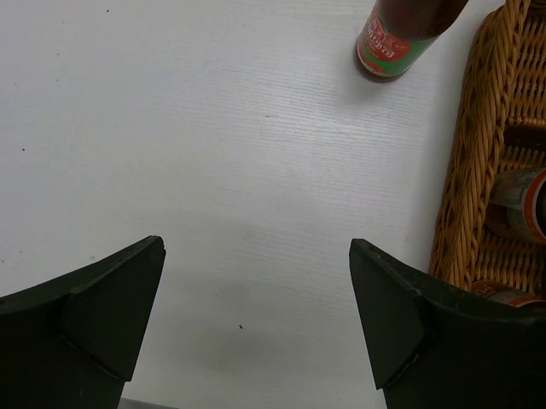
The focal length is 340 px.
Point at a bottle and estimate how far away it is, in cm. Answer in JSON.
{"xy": [516, 208], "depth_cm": 24.9}
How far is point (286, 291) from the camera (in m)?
0.32
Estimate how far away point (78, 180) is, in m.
0.33
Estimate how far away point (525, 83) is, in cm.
29.5
